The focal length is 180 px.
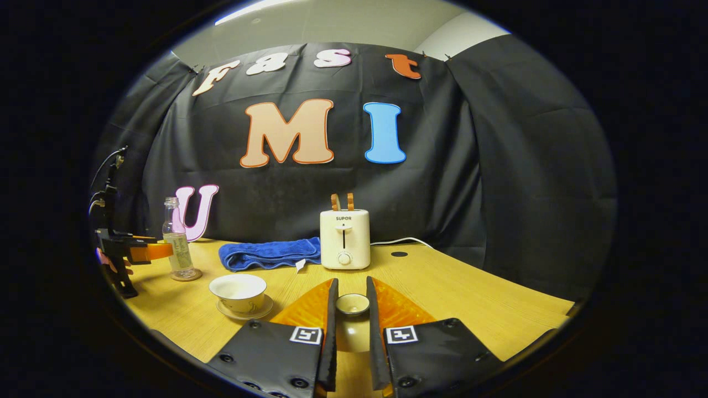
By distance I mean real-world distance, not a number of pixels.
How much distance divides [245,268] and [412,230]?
0.664m

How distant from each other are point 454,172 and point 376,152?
0.372 meters

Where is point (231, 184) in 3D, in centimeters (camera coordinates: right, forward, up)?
(-54.4, 64.6, 9.4)

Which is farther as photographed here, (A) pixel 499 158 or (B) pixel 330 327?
(A) pixel 499 158

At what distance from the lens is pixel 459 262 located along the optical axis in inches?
17.49

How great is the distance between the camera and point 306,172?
2.222 feet

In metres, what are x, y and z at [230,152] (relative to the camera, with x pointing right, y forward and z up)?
(-0.556, 0.624, 0.256)

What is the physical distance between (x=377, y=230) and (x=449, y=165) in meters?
0.475

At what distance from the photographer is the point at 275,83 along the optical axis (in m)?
0.604

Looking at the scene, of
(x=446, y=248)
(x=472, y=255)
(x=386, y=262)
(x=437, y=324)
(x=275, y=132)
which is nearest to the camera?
(x=437, y=324)

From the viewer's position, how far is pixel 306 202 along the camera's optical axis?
0.703m

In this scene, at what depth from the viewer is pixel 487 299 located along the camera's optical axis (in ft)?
0.696

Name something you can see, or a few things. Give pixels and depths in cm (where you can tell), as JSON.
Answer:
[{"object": "white cable", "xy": [401, 241]}, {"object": "cream toaster", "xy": [344, 239], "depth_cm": 44.7}, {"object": "blue towel", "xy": [269, 255], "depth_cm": 47.2}, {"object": "wooden table", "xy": [470, 298], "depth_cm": 23.3}, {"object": "bottle", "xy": [177, 246]}, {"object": "small round teacup lid", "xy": [353, 305], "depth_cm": 11.0}]

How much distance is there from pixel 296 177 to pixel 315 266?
39.3 centimetres

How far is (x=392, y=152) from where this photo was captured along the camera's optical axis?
0.704 metres

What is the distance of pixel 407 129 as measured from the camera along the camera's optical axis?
707mm

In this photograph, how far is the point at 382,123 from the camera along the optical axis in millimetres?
686

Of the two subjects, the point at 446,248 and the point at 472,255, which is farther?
the point at 446,248
